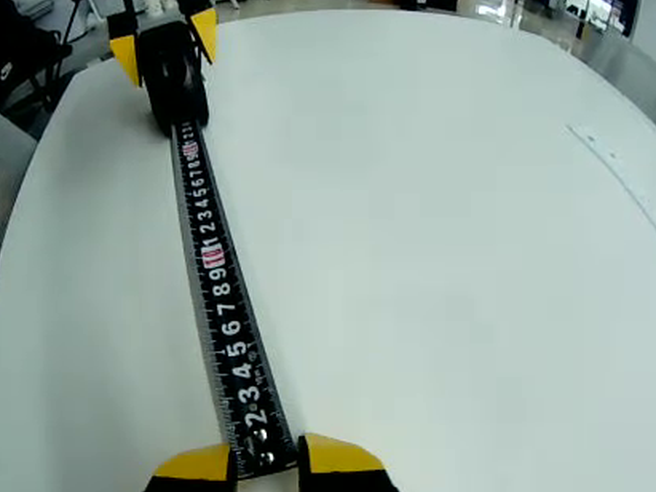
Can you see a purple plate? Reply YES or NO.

NO.

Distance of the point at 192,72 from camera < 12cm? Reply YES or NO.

NO.

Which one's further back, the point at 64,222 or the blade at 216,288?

point at 64,222

